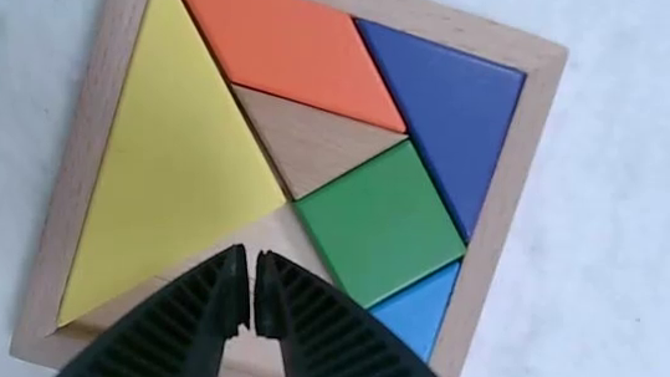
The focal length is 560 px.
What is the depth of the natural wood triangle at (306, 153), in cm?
14.9
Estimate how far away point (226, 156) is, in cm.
15.5
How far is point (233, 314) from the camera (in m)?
0.120
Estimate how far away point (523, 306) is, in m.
0.165
